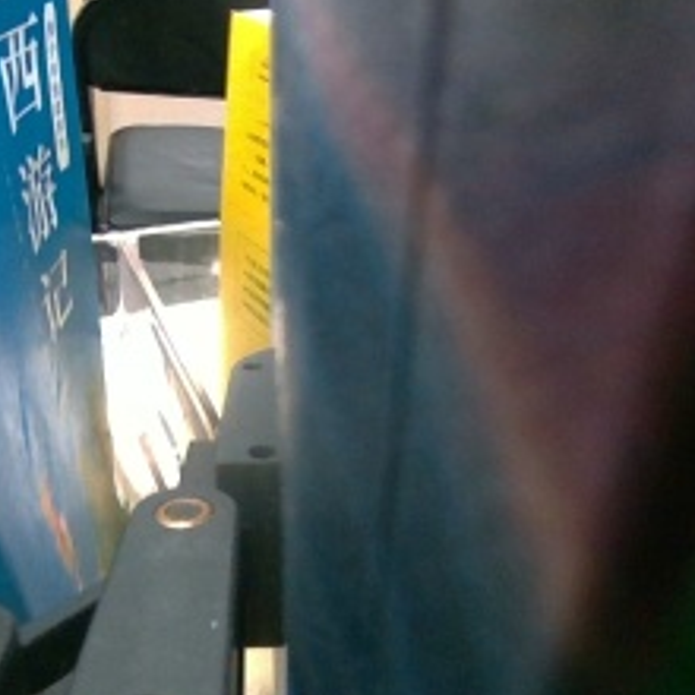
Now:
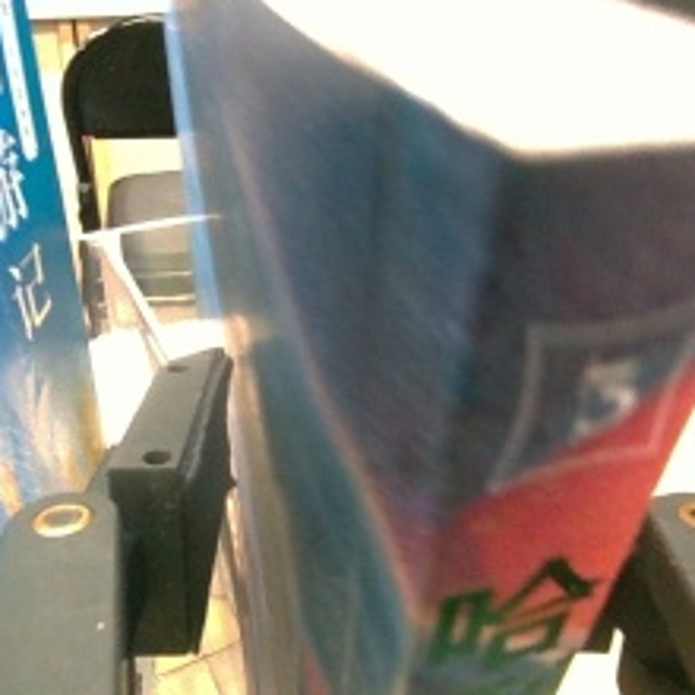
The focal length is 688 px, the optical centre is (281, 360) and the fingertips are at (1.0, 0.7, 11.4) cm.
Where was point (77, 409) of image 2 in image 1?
[88, 400]
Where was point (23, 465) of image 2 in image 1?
[53, 471]
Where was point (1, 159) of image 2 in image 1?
[39, 174]
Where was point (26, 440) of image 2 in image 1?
[53, 444]
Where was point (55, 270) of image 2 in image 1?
[76, 270]
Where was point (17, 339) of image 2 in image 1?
[44, 343]
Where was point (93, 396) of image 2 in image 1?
[102, 386]
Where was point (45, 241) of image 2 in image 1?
[71, 245]
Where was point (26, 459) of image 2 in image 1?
[55, 463]
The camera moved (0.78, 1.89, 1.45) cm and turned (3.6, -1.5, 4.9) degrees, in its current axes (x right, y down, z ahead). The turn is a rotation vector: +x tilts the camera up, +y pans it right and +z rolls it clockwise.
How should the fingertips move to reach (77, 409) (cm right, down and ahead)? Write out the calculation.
Match in image 1: (88, 400)
Lens distortion: small
With the camera's turn undone = (88, 400) rotated by (-3.6, 1.5, -4.9) degrees = (112, 459)
Disparity in y = 459 - 409 = 50 px
Pixels from centre = 459 - 360 = 99 px
Depth = (focal length × move down - pixels from centre × move ahead) / disparity = (688 × 1.89 - 99 × 1.45) / 50 = (1300.32 - 143.55) / 50 = 1156.77 / 50 = 23.1 cm
Right of the camera = (x - centre x) × depth / focal length = (77 - 281) × 23.1 / 688 = -6.8 cm
Down from the camera = (y - centre y) × depth / focal length = (409 - 360) × 23.1 / 688 = 1.6 cm
From the fingertips = (right, down, depth) - fingertips = (-6.8, 1.6, 23.1) - (1.0, 0.7, 11.4) = (-7.8, 0.9, 11.7) cm
Between the fingers? no
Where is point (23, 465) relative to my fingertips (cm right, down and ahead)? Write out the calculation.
Match in image 1: (53, 471)
Lens distortion: small
With the camera's turn undone = (53, 471) rotated by (-3.6, 1.5, -4.9) degrees = (82, 533)
Disparity in y = 533 - 465 = 68 px
Pixels from centre = 533 - 360 = 173 px
Depth = (focal length × move down - pixels from centre × move ahead) / disparity = (688 × 1.89 - 173 × 1.45) / 68 = (1300.32 - 250.85) / 68 = 1049.47 / 68 = 15.4 cm
Right of the camera = (x - centre x) × depth / focal length = (23 - 281) × 15.4 / 688 = -5.8 cm
Down from the camera = (y - centre y) × depth / focal length = (465 - 360) × 15.4 / 688 = 2.4 cm
From the fingertips = (right, down, depth) - fingertips = (-5.8, 2.4, 15.4) - (1.0, 0.7, 11.4) = (-6.8, 1.7, 4.0) cm
Between the fingers? no
